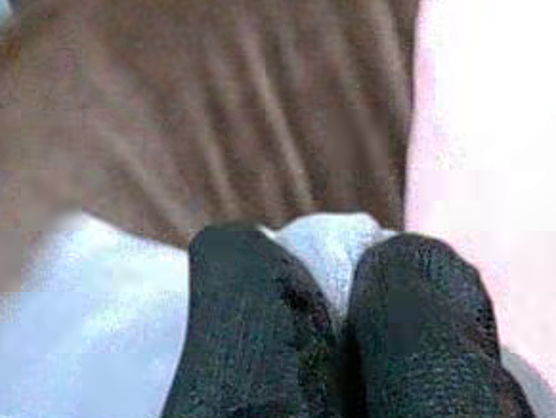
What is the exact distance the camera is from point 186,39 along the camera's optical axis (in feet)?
1.910

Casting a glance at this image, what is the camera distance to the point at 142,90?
0.579m

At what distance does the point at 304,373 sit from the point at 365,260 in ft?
0.086

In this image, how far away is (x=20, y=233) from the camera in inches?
20.82

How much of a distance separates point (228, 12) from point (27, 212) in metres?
0.209

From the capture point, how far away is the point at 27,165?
0.542 metres

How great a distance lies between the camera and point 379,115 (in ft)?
1.913

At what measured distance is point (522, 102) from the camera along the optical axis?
1.093 feet

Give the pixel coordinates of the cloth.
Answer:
(329, 247)

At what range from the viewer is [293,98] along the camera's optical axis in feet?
1.916

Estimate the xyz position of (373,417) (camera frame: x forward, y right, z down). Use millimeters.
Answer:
(66, 8, 18)

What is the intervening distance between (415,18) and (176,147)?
202 millimetres

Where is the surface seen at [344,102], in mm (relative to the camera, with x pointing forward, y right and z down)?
(583, 51, -80)

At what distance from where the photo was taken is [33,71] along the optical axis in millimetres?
567

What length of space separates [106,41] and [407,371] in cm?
55.2
